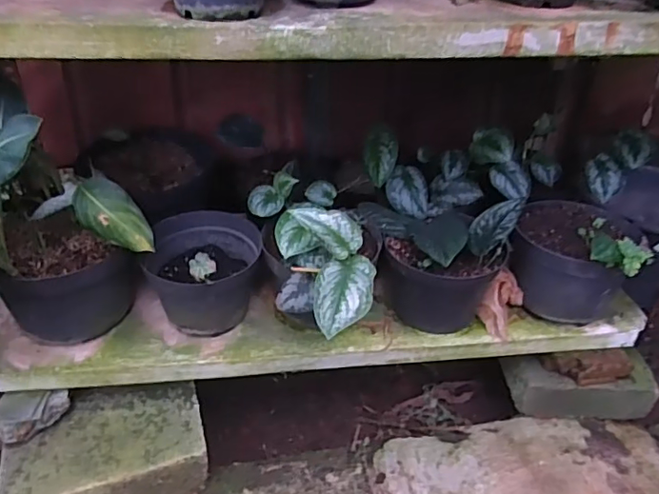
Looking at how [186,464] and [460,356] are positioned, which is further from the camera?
[460,356]

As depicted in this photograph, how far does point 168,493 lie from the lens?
0.74 meters

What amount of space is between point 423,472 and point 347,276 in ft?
1.29

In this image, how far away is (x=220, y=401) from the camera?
982mm

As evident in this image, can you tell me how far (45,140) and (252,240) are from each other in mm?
493

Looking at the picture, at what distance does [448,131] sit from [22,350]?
895 millimetres

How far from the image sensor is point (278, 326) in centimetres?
83.1

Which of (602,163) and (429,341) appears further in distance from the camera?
(602,163)

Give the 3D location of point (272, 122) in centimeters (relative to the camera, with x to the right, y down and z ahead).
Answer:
(-11.7, -25.5, 109.0)

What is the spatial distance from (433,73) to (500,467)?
73.9 cm

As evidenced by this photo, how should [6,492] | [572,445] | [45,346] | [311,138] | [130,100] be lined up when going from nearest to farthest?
[6,492] → [45,346] → [572,445] → [130,100] → [311,138]

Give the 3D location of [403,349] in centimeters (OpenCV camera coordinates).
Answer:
(10.8, 15.1, 81.3)

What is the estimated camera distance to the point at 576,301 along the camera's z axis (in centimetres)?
79.6

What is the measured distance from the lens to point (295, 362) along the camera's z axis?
0.79m

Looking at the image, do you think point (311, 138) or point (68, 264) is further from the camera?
point (311, 138)

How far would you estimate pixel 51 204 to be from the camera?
68.1cm

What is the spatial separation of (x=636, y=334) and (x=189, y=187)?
0.77 m

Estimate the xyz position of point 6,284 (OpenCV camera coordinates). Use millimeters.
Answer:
(-392, 45, 638)

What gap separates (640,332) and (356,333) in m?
0.44

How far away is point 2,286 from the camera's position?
2.088 feet

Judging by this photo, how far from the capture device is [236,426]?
97.8 cm

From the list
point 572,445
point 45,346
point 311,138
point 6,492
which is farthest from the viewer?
point 311,138

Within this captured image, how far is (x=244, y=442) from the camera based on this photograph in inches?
38.25
